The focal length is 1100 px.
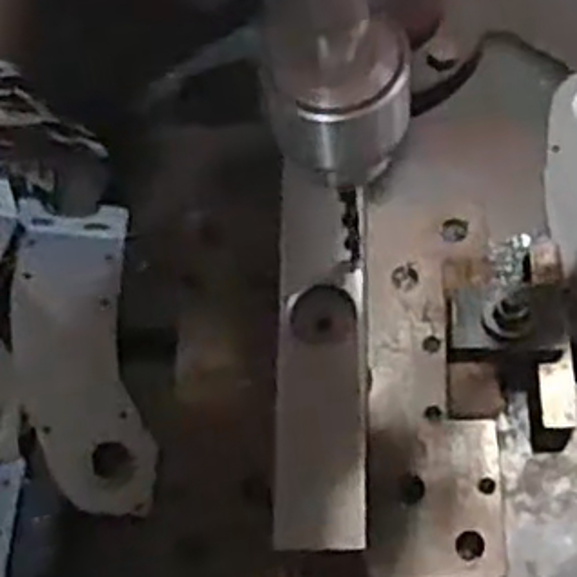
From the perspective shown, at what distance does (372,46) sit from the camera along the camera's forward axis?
0.369 meters

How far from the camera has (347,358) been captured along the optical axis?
1.652ft

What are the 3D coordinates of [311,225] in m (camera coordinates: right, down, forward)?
(0.011, -0.030, 0.531)

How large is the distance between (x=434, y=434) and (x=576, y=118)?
0.225 m

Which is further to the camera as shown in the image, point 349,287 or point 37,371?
point 37,371

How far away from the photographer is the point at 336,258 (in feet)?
1.717

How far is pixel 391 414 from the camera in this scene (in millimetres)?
588

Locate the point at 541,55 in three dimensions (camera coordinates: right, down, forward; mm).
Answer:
(175, -161, 742)

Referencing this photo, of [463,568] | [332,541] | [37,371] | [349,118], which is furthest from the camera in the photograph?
[37,371]

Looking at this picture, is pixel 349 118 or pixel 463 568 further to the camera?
pixel 463 568

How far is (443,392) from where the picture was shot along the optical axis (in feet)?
1.934

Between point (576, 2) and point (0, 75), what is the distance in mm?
397

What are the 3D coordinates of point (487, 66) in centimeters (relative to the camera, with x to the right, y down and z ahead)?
(13.5, -15.2, 73.5)

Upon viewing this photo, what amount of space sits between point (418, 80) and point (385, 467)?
249mm

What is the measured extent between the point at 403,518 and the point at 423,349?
3.67 inches

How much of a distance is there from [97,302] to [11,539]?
0.516 feet

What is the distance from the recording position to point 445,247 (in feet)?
2.048

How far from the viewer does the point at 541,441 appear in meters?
0.597

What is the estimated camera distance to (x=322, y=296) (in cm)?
52.1

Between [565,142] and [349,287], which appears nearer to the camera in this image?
[349,287]

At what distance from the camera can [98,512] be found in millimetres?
601

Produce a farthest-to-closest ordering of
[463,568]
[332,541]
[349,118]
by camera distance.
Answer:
1. [463,568]
2. [332,541]
3. [349,118]
